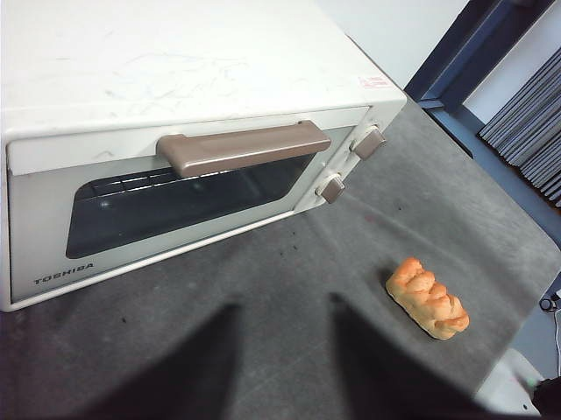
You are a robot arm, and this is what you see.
Does the bread measure less than 10 cm from side to side? Yes or no? Yes
